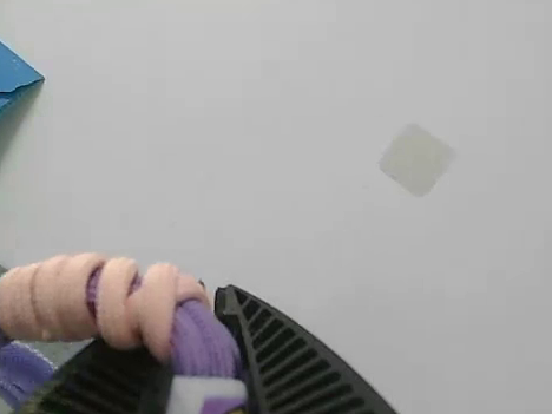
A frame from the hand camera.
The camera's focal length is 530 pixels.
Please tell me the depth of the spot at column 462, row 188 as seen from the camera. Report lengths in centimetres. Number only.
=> 54.1
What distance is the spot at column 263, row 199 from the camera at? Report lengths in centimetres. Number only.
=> 57.9
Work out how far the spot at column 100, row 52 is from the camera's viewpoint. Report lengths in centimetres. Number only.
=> 61.6
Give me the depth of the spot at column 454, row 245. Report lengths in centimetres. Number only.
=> 54.4
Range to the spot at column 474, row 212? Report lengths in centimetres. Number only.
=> 54.0
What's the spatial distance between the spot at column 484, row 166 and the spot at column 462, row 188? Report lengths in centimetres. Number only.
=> 2.9
